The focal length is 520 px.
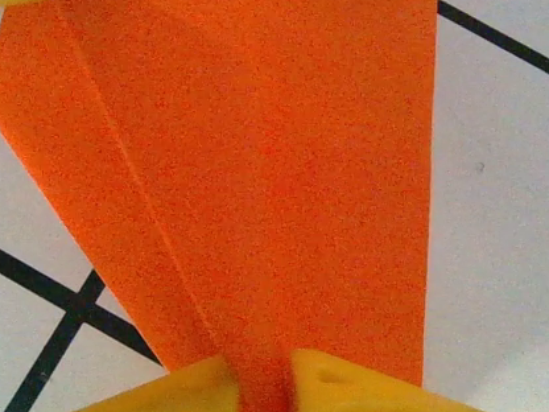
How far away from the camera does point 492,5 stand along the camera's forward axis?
0.419ft

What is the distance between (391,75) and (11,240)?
87 millimetres

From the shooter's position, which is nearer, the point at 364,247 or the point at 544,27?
the point at 364,247

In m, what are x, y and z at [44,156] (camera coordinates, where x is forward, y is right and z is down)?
(0.104, -0.047, -0.010)

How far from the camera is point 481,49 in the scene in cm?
12.5

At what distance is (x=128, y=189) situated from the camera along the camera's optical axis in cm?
10.3

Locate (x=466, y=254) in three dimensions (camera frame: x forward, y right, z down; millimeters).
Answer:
(114, 41, 10)

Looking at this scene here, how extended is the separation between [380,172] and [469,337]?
39 mm

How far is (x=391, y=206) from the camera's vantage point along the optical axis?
0.110 m

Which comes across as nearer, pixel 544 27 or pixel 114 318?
pixel 114 318

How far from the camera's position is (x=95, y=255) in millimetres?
102

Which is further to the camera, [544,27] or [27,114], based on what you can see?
[544,27]

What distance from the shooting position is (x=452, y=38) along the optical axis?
0.124m

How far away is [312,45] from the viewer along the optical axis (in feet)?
0.372

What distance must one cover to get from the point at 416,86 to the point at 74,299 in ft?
0.282

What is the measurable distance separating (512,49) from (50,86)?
0.107 m

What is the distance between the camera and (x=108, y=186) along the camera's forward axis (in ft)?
0.338

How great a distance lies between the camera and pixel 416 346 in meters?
0.107

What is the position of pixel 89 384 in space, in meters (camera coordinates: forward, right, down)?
(0.098, -0.035, 0.034)
